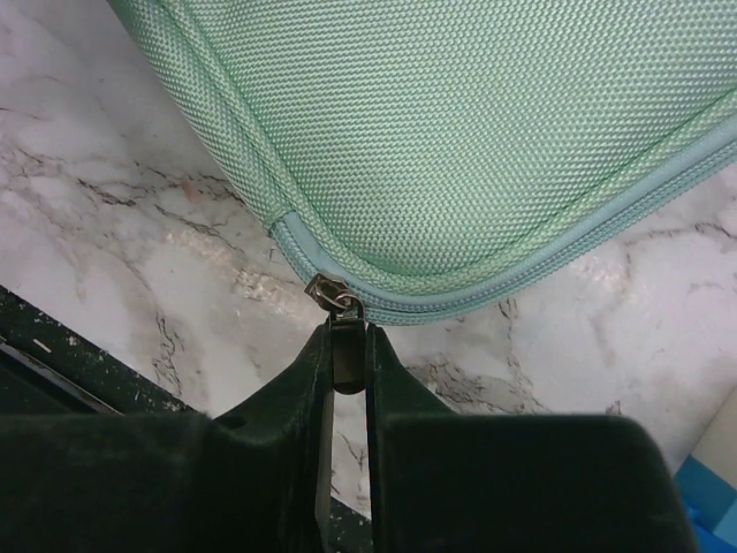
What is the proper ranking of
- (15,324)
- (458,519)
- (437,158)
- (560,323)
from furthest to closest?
(15,324), (560,323), (437,158), (458,519)

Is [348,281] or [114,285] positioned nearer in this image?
[348,281]

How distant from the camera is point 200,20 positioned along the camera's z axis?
112 millimetres

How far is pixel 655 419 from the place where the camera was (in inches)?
7.95

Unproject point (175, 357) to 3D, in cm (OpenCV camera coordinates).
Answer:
(-9.5, 3.8, 21.9)

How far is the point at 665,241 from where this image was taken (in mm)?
195

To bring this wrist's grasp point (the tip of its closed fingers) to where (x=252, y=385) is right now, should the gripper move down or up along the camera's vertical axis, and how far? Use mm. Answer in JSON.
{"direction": "down", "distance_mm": 31}

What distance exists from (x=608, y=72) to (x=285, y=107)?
0.079m

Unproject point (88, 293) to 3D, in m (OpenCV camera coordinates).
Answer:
(-0.139, 0.007, 0.220)

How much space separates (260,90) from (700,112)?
0.364 ft

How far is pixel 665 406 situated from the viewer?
201 millimetres

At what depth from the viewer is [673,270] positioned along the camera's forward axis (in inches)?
7.71

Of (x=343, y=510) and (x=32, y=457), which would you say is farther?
(x=343, y=510)

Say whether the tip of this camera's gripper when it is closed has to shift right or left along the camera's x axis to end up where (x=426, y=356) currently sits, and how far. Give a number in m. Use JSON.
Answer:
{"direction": "right", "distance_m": 0.031}

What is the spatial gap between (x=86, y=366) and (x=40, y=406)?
3.1cm

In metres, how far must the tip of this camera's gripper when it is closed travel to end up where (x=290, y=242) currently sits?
0.045

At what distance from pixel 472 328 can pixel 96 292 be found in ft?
0.597

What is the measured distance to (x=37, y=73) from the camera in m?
0.212

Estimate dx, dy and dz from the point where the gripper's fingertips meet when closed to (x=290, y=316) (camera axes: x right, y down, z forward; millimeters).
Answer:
(-32, -2, 63)

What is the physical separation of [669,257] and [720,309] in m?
0.032

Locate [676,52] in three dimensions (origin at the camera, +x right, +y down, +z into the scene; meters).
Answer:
(0.074, -0.055, 0.108)

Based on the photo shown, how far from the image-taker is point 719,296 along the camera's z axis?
0.640ft

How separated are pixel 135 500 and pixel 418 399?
0.063 meters

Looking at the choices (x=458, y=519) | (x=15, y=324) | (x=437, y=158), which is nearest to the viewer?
(x=458, y=519)

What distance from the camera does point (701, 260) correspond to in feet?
0.638

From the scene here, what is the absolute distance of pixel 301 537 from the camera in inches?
2.94

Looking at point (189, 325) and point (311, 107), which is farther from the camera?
point (189, 325)
